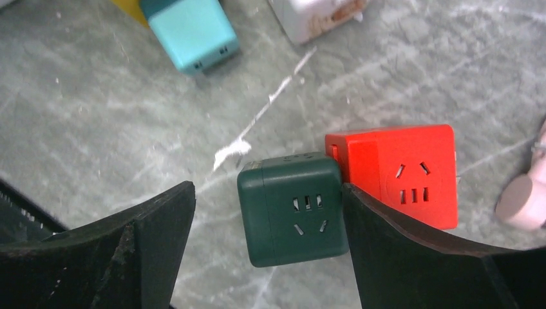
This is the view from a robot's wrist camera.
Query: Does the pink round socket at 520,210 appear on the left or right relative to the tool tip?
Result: right
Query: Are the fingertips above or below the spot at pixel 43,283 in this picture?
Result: above
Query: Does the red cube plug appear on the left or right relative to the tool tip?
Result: right
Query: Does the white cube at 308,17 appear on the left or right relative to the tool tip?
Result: right
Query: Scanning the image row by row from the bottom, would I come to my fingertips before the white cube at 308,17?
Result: yes
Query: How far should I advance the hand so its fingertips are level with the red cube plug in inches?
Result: 0.4 inches
